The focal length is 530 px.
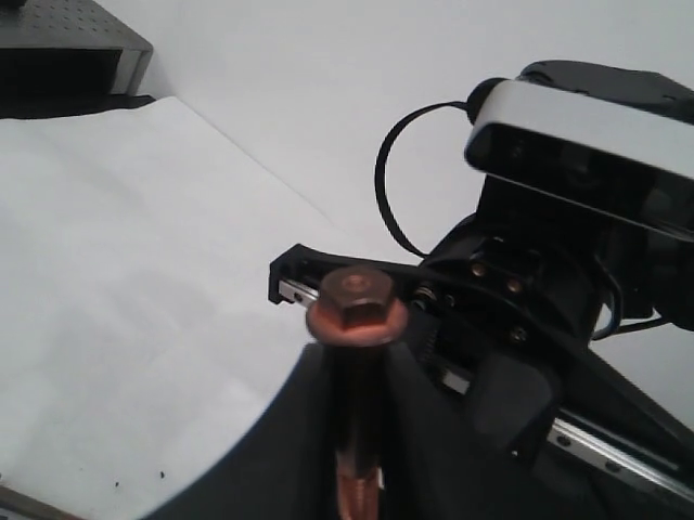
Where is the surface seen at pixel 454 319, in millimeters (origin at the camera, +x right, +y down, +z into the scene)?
(37, 28, 183)

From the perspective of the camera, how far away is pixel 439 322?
0.604 feet

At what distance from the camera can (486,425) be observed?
154 millimetres

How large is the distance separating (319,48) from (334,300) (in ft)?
2.192

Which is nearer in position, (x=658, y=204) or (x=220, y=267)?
(x=658, y=204)

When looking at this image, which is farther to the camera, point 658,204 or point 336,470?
point 658,204

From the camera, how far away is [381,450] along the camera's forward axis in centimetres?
10.6

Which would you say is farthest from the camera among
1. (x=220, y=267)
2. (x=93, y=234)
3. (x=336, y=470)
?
(x=220, y=267)

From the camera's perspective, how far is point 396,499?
0.289 feet

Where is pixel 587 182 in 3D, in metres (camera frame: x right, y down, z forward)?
(0.074, -0.017, 0.167)

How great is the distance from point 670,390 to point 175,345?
0.629 meters

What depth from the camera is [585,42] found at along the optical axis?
61.3cm

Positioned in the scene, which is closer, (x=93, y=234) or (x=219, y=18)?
(x=93, y=234)

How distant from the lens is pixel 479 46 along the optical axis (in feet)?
2.125

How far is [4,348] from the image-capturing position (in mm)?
375

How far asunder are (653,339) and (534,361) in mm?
630

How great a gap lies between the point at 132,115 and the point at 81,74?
0.260 ft

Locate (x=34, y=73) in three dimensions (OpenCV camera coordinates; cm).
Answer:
(-36.6, -19.1, 63.0)

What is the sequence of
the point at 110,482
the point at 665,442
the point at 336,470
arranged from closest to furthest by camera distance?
the point at 336,470 → the point at 665,442 → the point at 110,482

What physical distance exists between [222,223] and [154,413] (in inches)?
11.06

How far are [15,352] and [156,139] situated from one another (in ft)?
1.279

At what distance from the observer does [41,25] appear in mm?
653

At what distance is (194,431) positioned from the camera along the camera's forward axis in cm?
40.7
